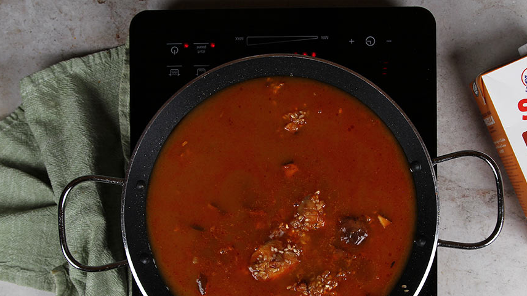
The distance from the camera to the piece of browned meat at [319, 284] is 54.1 cm.
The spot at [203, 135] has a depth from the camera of 55.1 cm.
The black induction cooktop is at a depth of 59.3 cm.
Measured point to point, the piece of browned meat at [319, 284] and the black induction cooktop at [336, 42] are 23.2 cm apart.
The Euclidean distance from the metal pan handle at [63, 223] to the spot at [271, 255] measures 19.0 cm.
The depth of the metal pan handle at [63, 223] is 55.5 cm.
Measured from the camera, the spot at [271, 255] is 53.6 cm away.
